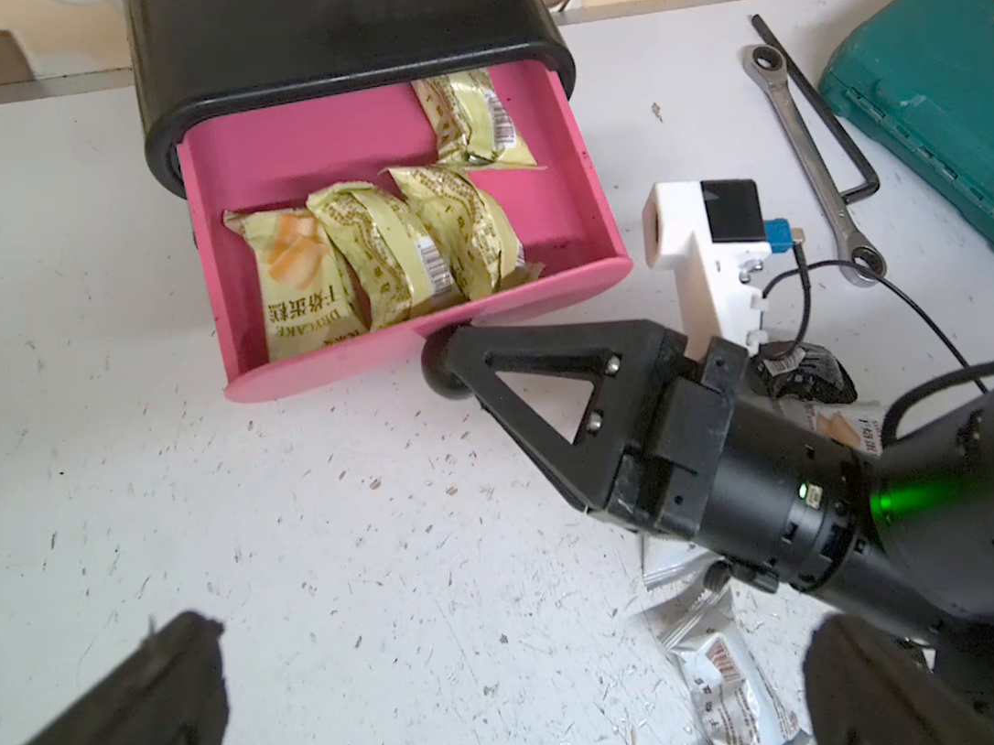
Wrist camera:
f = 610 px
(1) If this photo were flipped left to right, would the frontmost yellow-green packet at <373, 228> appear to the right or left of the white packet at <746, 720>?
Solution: right
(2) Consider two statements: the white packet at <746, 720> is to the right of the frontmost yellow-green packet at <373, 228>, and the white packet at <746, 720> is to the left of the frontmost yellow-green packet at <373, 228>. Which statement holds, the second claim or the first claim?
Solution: the first claim
